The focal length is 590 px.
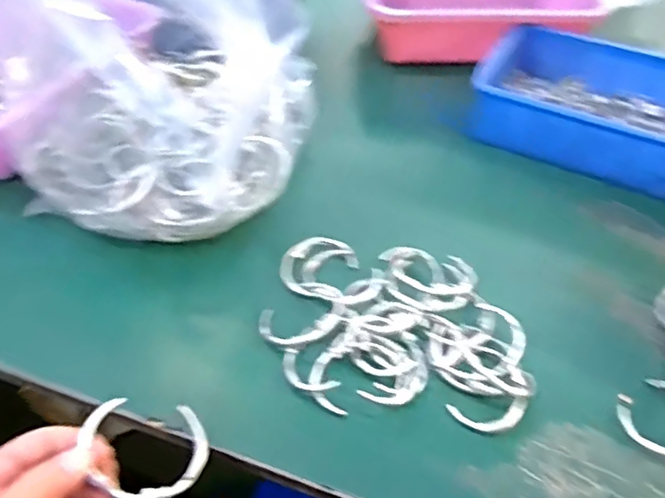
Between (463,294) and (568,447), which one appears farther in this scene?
(463,294)

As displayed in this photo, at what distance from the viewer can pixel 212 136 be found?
19.99 inches

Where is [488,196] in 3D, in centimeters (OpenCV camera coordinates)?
(15.9, -5.4, 60.1)

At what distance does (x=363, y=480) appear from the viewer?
41.3cm

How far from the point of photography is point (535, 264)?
21.71 inches

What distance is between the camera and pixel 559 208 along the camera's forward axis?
1.927 ft

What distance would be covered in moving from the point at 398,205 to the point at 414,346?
17.7cm

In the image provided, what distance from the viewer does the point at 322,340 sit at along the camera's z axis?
1.493 ft

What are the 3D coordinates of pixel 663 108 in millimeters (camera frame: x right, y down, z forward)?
(377, -160, 665)

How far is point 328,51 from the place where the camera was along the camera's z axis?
0.792m

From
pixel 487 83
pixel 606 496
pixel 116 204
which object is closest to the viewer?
pixel 606 496

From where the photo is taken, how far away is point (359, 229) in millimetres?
566

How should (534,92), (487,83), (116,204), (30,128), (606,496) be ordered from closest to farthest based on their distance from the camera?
(606,496), (116,204), (30,128), (487,83), (534,92)

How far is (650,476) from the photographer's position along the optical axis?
39.4 cm

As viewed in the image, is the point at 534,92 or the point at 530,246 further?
the point at 534,92

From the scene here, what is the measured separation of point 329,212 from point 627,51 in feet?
1.309

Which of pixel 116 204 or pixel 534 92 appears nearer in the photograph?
pixel 116 204

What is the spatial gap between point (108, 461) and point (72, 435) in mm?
25

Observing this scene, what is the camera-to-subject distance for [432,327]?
46.3 centimetres

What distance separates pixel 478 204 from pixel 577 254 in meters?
0.105

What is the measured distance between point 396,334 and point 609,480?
17.2 centimetres

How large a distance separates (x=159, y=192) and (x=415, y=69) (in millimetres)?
417

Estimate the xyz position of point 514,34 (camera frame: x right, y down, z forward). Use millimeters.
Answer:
(219, -258, 699)
